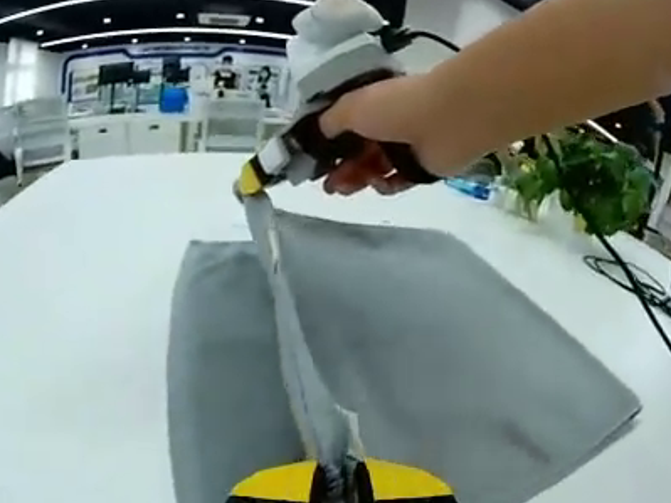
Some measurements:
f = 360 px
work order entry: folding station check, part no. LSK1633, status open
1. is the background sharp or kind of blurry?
the background looks soft and a bit blurry.
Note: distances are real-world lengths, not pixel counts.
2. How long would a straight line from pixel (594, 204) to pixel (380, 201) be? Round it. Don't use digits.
nineteen inches
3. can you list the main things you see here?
there's a grey cloth on a white table, a hand holding a gripper device, a green plant, a black cable, and some desks and people in the background.
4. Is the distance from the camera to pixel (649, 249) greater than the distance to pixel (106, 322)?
yes
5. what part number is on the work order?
the part number is LSK1633.
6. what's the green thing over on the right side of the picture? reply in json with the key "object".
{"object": "leafy plant"}
